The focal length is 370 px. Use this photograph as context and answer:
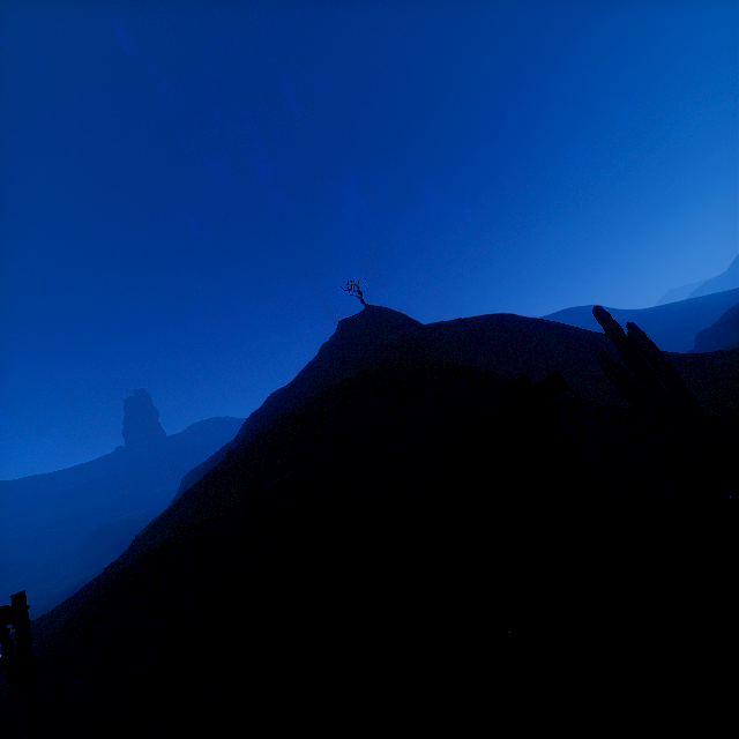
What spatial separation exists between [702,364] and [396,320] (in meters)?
23.3

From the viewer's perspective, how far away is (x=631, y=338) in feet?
33.5

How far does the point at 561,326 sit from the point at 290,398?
25.5 m

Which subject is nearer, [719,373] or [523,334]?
[719,373]

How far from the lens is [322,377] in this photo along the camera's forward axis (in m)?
34.4

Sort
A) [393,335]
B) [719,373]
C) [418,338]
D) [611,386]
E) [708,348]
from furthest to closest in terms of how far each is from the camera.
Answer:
[708,348] → [393,335] → [418,338] → [611,386] → [719,373]

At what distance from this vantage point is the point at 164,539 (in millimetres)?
11789

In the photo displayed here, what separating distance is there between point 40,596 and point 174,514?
259 ft

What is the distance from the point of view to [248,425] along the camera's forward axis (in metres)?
50.4

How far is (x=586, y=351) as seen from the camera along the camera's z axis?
25.3 metres

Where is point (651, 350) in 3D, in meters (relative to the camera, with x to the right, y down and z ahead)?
(7.54, -0.51, 9.87)

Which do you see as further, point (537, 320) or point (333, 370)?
point (333, 370)

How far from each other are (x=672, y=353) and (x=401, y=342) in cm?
1838

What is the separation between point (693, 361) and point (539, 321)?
443 inches

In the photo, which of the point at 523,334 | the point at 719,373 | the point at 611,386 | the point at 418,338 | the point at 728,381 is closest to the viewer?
the point at 728,381

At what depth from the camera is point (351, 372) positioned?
23.2m

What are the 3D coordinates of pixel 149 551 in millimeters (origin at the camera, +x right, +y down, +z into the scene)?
(-6851, 5664, 11508)

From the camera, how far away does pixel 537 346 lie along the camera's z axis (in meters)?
28.1

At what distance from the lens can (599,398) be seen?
1869cm

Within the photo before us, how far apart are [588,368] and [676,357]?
5.88 m

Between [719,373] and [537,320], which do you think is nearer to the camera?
[719,373]

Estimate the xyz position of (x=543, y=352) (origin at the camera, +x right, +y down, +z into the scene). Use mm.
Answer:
(12919, -1245, 27469)

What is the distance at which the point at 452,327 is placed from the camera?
28.8m
